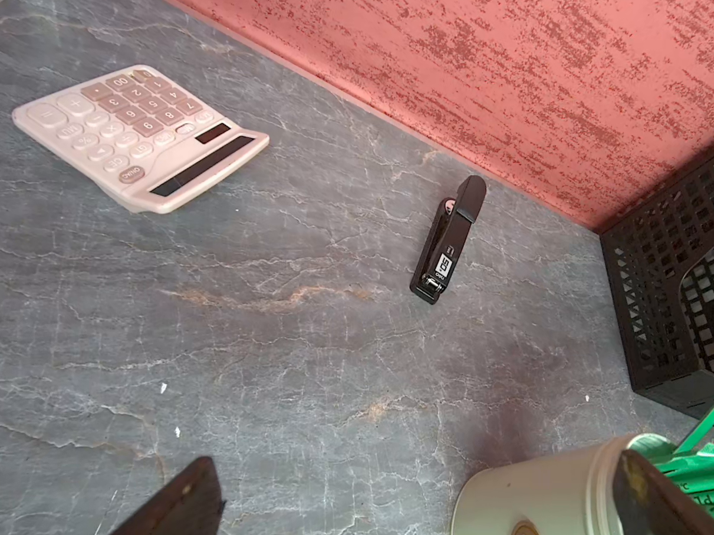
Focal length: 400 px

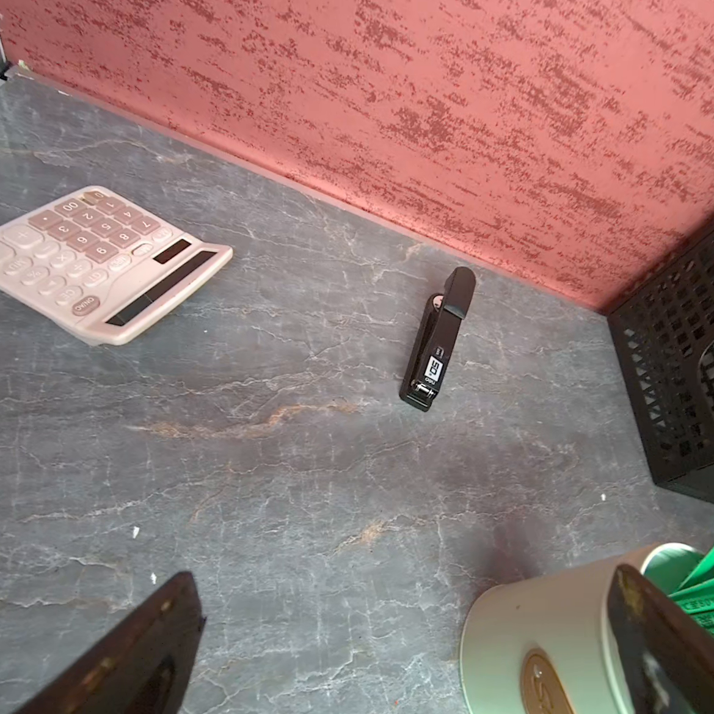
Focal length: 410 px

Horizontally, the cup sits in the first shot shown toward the right.
